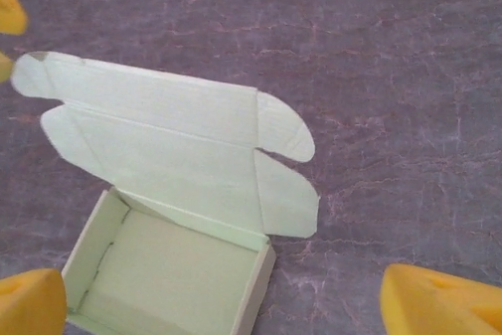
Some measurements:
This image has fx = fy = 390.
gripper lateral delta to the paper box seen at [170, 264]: left 4.3 centimeters
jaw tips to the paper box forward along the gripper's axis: 18.3 centimeters
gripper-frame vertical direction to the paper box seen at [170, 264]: down
